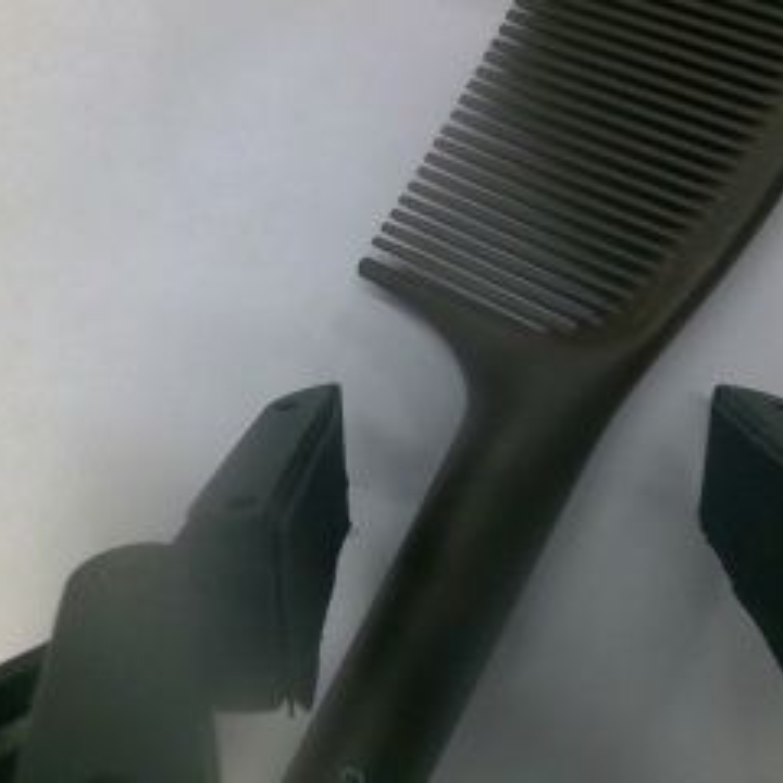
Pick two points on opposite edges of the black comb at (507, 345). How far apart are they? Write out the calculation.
Real size ≈ 4.7 cm
Endpoints: (368, 261), (614, 409)
Size in the image = √((614 − 368)² + (409 − 261)²) = 287 px
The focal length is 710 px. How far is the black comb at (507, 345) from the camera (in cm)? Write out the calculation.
Distance from the camera = focal length × real size ÷ size in the image = 710 × 4.7 ÷ 287 = 11.6 cm
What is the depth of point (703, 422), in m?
0.109
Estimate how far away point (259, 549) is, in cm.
7.0
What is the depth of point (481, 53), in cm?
11.7
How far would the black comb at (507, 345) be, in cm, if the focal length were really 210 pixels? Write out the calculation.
Distance from the camera = focal length × real size ÷ size in the image = 210 × 4.7 ÷ 287 = 3.4 cm
